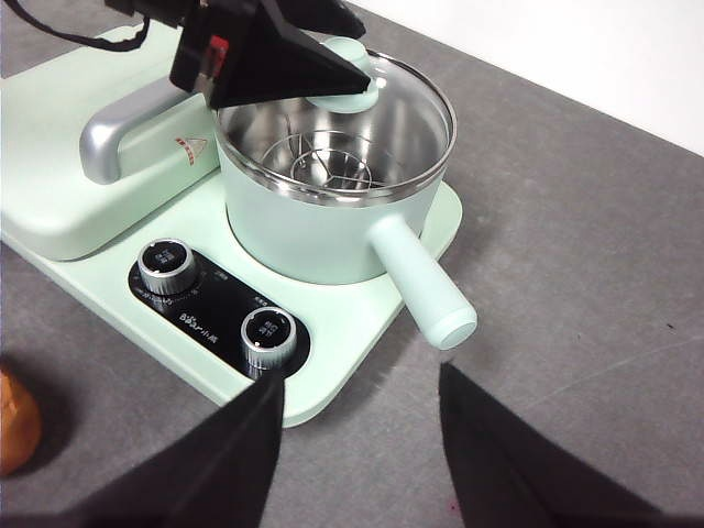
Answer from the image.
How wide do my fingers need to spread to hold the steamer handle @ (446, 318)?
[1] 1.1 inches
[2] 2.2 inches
1

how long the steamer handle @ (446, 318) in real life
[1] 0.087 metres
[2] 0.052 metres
1

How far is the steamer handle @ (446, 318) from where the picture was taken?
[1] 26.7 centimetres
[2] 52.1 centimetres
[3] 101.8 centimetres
1

